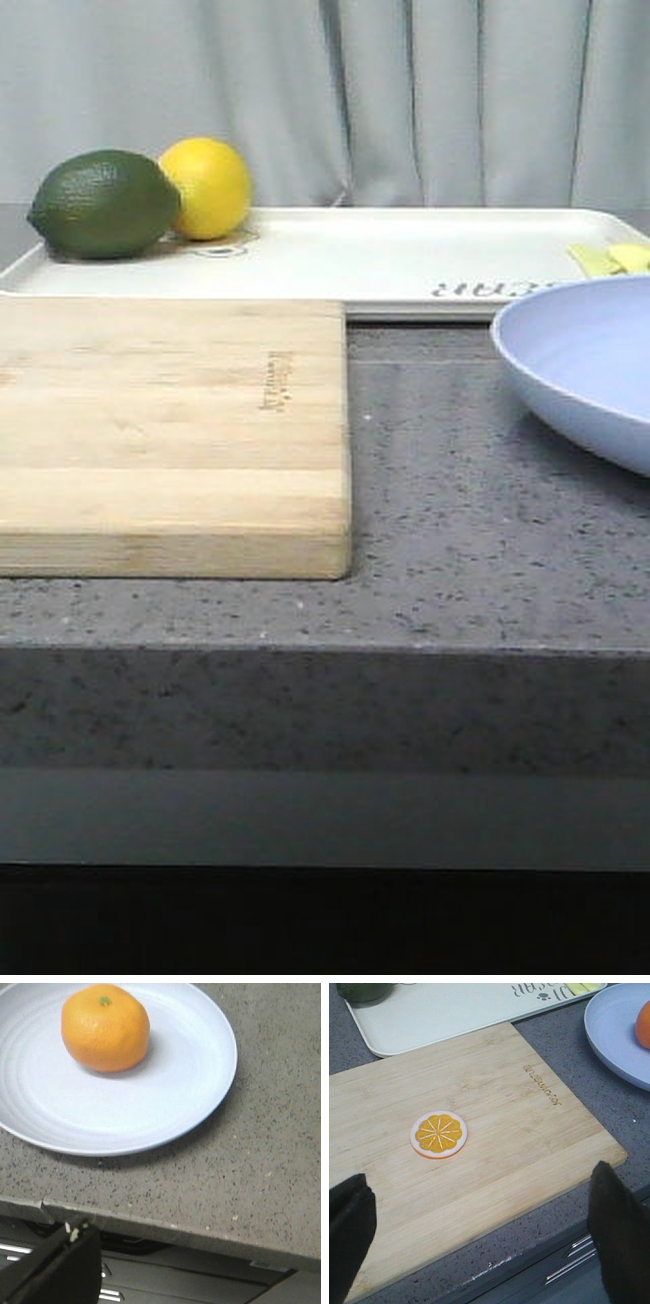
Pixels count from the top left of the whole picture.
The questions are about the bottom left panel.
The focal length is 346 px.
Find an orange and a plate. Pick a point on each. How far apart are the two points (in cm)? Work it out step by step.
Orange: at (105, 1029), depth: about 27.3 cm
Plate: at (164, 1089), depth: about 31.6 cm
Difference in the image plane: about 5.7 cm
Depth difference = 31.6 - 27.3 = 4.3 cm
Straight-line distance = sqrt(difference in the image plane^2 + depth difference^2) = sqrt(5.7^2 + 4.3^2) = 7.1 cm
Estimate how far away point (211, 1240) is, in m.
0.256
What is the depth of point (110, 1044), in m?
0.278
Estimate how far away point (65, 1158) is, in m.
0.274
